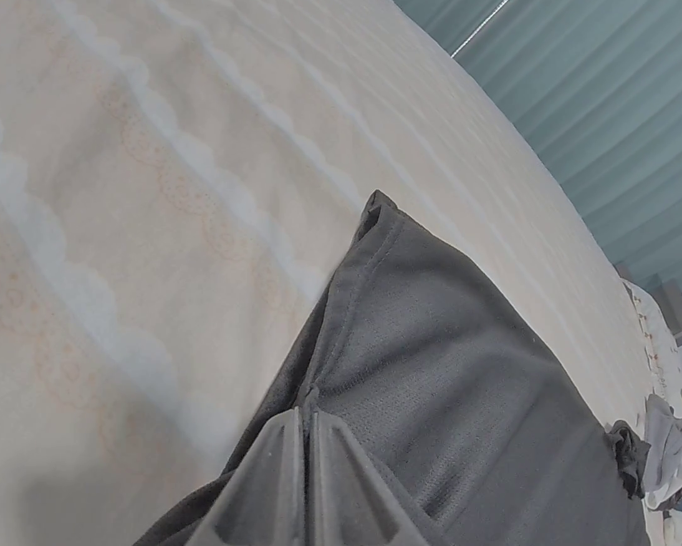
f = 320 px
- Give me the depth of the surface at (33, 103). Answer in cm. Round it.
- Close to 9 centimeters.
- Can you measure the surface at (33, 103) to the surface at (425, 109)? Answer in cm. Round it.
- Somewhere around 41 centimeters.
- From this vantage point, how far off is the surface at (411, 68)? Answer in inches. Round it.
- I'd estimate 19 inches.
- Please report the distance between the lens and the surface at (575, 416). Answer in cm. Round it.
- Its depth is about 25 centimeters.
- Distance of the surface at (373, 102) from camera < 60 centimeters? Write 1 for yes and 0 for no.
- 1
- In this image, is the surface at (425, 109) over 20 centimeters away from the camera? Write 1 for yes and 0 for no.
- 1
